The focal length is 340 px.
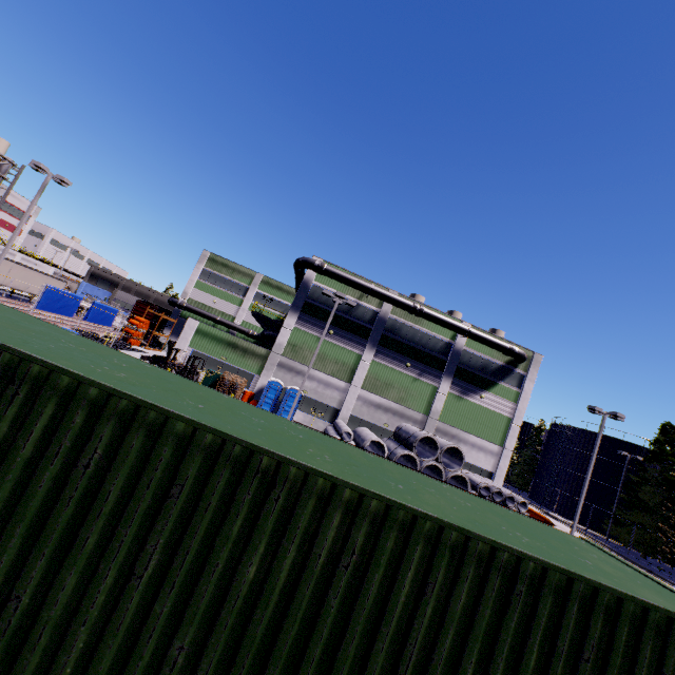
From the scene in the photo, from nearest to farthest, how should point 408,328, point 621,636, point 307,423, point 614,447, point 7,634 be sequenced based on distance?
point 7,634
point 621,636
point 307,423
point 408,328
point 614,447

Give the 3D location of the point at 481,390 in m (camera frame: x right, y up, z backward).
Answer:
(14.08, -5.21, -33.00)

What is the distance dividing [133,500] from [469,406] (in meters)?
33.8

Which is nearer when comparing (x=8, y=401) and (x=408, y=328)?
(x=8, y=401)

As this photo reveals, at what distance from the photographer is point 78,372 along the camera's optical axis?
275 cm

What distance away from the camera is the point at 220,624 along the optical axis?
263 centimetres

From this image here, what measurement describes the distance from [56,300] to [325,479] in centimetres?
3163

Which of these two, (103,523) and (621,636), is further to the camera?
(621,636)

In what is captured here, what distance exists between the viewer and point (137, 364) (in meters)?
4.36

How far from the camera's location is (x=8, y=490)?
8.57ft

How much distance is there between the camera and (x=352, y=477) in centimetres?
308

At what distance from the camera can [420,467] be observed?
2527cm

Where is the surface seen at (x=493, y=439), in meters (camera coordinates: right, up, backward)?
(15.04, -9.84, -32.62)

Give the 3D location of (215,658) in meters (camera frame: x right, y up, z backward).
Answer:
(-0.94, -2.49, -2.61)

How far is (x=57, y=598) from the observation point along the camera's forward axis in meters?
2.54

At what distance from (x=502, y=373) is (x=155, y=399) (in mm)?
35645

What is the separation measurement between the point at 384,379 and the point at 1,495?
3046 centimetres

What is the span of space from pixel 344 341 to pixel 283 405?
27.1 ft

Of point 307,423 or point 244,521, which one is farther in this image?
point 307,423

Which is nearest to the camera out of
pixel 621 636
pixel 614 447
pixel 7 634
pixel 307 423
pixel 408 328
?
pixel 7 634

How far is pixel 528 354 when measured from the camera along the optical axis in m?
33.9

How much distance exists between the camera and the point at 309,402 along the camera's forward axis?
31.2m

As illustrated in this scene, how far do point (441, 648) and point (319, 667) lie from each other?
1004 mm
